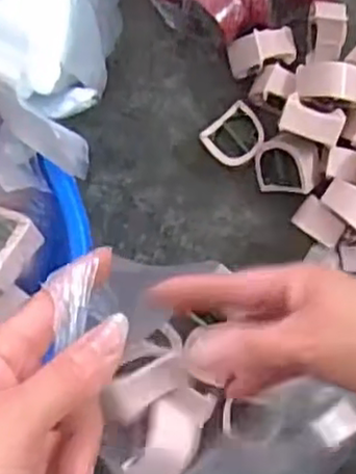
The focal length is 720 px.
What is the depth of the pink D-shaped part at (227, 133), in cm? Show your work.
Opposite edges: (211, 155), (257, 116)
Physical size ≈ 4.9 cm
Size in the image = sqrt((257 - 211)^2 + (155 - 116)^2) = 60 px
Distance = focal length * physical size / size in the image = 720 * 4.9 / 60 = 58.8 cm
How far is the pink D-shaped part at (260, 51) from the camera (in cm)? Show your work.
Opposite edges: (228, 61), (293, 40)
Physical size ≈ 5.4 cm
Size in the image = sqrt((293 - 228)^2 + (61 - 40)^2) = 68 px
Distance = focal length * physical size / size in the image = 720 * 5.4 / 68 = 57.2 cm
